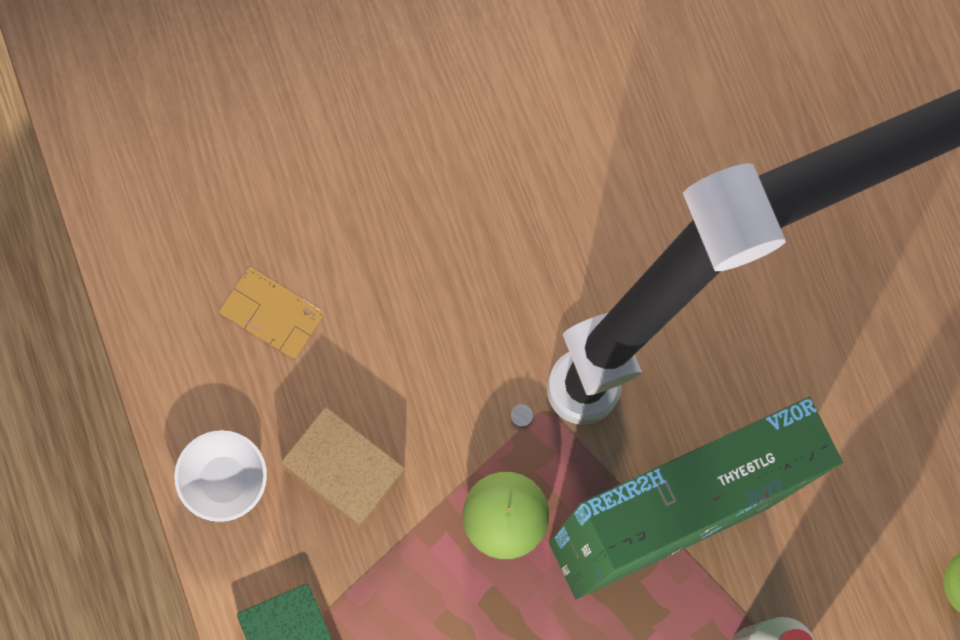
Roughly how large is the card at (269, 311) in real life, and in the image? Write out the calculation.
Real span: about 8.6 cm
Opposite edges: (234, 289), (309, 336)
Span in the image = sqrt((309 - 234)^2 + (336 - 289)^2) = 89 px
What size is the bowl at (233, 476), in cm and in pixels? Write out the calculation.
Real span: about 8.4 cm
Opposite edges: (175, 476), (266, 476)
Span in the image = 266 - 175 = 91 px
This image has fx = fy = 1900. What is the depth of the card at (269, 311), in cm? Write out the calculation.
Depth = focal length * real span / span in the image = 1900 * 8.6 / 89 = 183.6 cm
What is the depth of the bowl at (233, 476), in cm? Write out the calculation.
Depth = focal length * real span / span in the image = 1900 * 8.4 / 91 = 175.4 cm
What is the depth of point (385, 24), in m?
1.886
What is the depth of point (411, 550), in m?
1.773
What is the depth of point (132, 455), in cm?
261.0
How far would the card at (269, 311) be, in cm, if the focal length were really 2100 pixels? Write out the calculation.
Depth = focal length * real span / span in the image = 2100 * 8.6 / 89 = 202.9 cm
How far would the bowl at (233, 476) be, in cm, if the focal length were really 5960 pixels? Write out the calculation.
Depth = focal length * real span / span in the image = 5960 * 8.4 / 91 = 550.2 cm
